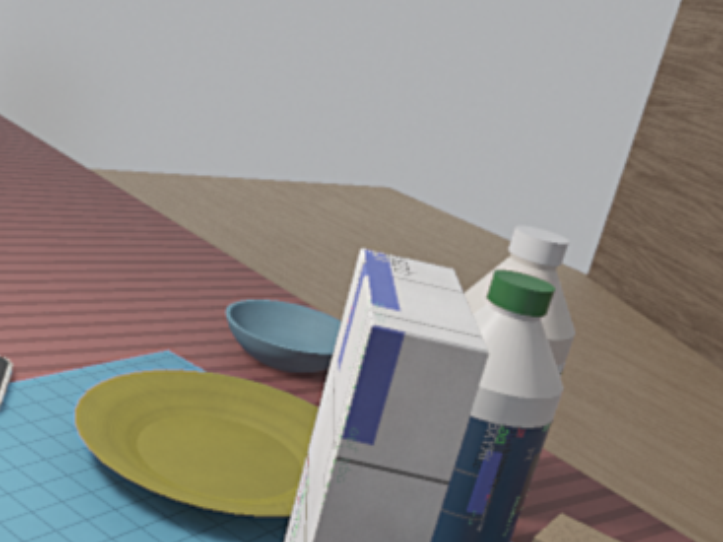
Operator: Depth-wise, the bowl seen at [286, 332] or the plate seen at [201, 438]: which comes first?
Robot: the plate
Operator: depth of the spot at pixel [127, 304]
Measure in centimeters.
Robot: approximately 76.9 centimeters
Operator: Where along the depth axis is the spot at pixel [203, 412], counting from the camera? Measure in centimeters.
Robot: approximately 60.5 centimeters
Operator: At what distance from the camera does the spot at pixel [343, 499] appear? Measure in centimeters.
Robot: approximately 32.2 centimeters
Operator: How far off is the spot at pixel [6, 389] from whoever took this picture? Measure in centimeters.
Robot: approximately 57.9 centimeters
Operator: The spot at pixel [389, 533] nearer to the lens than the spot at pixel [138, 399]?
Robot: yep
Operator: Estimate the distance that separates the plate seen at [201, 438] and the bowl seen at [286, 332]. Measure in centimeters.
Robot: approximately 20.6 centimeters
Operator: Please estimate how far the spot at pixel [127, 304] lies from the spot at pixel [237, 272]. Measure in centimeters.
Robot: approximately 16.6 centimeters
